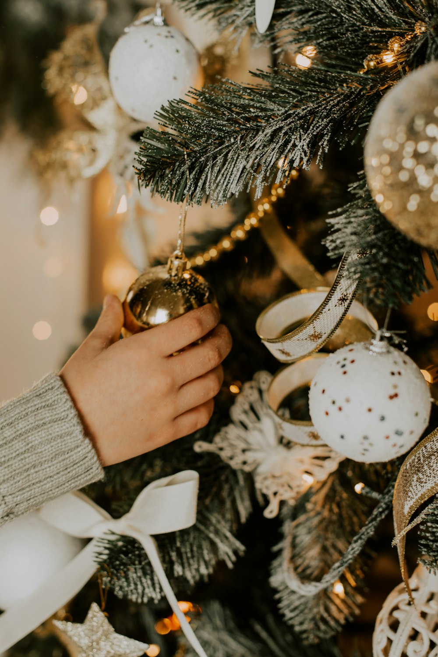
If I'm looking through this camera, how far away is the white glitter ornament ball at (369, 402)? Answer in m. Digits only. 0.369
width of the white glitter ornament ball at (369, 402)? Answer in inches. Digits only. 2.7
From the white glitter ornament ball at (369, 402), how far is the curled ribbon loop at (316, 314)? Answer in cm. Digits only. 6.0
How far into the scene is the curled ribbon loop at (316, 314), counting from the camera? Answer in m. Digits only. 0.391
